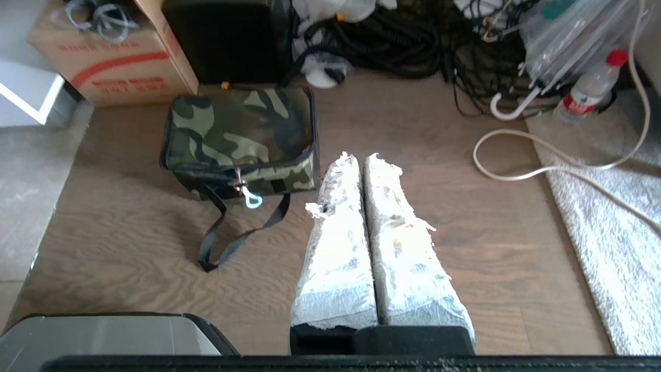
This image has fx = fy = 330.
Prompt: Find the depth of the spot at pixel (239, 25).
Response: 79.0 centimetres.

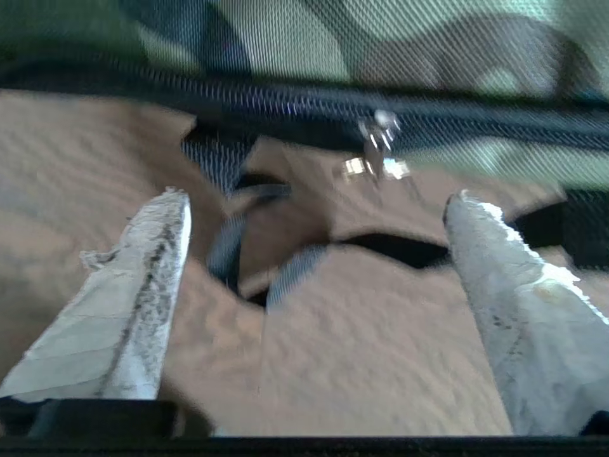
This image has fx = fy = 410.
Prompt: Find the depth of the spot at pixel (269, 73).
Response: 12.0 centimetres.

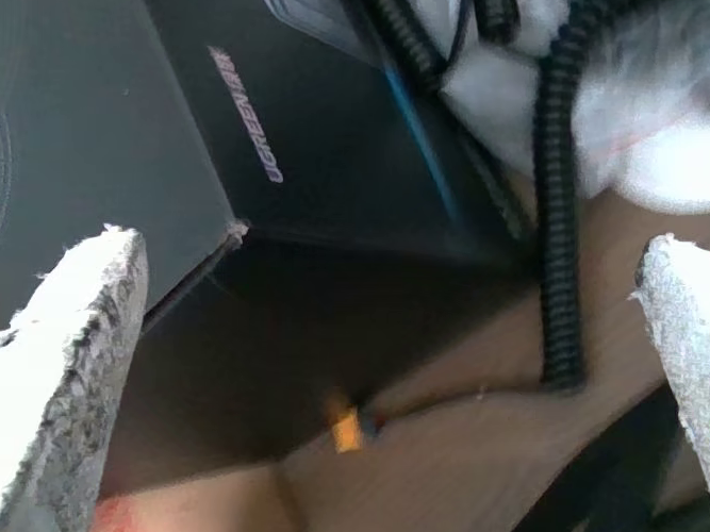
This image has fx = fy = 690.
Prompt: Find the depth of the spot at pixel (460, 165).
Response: 35.6 centimetres.

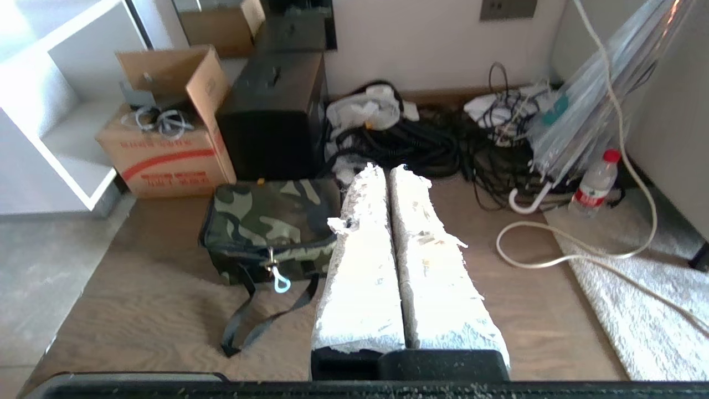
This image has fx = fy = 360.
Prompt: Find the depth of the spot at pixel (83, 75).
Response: 126.1 centimetres.

